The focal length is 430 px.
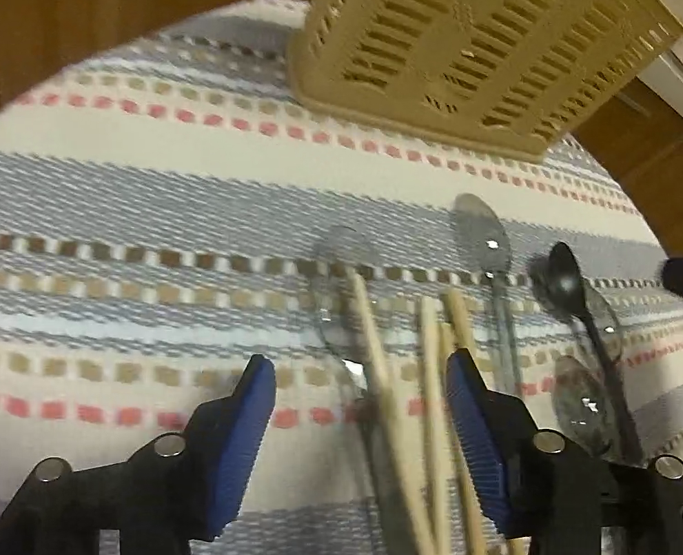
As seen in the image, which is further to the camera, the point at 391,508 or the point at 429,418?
the point at 429,418

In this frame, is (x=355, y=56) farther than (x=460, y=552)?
Yes

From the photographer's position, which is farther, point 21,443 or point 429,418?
point 429,418

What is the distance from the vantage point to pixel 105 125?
0.495ft

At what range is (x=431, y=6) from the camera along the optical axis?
0.148 meters

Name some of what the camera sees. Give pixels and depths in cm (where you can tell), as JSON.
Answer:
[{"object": "striped cloth", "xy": [89, 229], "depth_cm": 13.4}, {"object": "clear spoon", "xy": [340, 285]}, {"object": "grey spoon", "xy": [485, 243], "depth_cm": 21.1}, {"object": "wooden chopsticks", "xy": [389, 413], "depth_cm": 15.2}, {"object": "beige slotted basket", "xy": [468, 2], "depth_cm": 14.5}]

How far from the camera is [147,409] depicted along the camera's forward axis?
0.395 ft

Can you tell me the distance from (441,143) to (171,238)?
0.159 metres

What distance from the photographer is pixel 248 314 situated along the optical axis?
14.7 centimetres

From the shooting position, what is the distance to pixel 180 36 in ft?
0.610

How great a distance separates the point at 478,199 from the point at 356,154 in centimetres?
7.4

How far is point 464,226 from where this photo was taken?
0.210 m

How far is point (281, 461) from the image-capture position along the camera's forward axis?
0.428ft

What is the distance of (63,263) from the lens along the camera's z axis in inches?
4.94

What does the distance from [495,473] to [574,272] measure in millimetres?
167

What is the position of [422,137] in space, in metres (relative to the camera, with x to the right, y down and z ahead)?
(0.045, -0.078, 0.224)

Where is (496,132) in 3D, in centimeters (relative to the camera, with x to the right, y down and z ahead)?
(9.2, -8.6, 23.1)

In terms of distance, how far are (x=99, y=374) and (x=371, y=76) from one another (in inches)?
6.71
